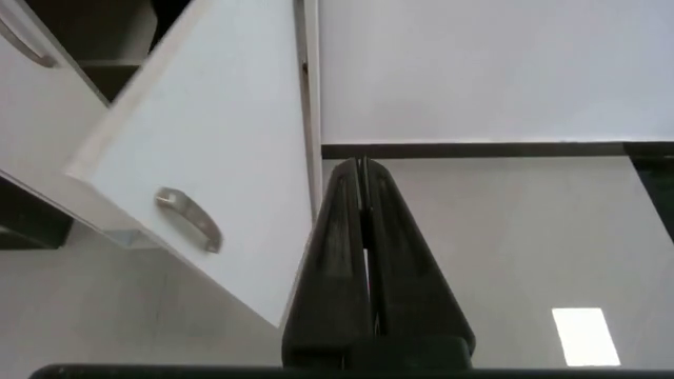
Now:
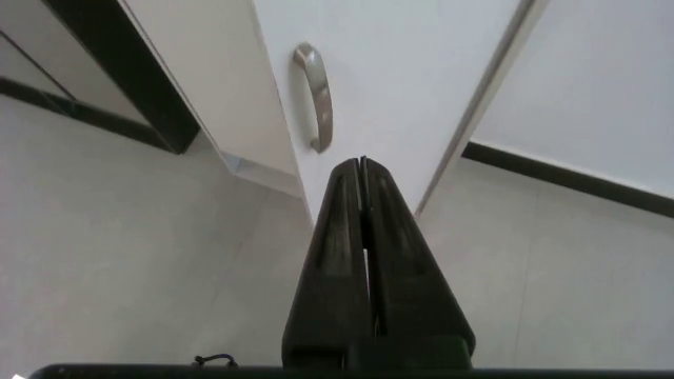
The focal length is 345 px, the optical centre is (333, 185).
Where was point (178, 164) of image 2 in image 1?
[59, 258]
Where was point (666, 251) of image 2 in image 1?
[518, 189]
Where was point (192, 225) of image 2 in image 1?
[95, 318]
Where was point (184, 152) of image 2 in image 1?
[64, 243]
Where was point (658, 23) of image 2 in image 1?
[436, 23]
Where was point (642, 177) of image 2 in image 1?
[483, 136]
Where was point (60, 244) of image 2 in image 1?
out of view
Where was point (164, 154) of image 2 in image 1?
[39, 253]
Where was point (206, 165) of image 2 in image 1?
[94, 250]
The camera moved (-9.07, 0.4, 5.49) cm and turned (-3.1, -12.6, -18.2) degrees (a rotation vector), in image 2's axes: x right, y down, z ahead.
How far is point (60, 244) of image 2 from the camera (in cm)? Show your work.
In image 1: out of view, so can't triangulate
Depth ≈ 109.3 cm
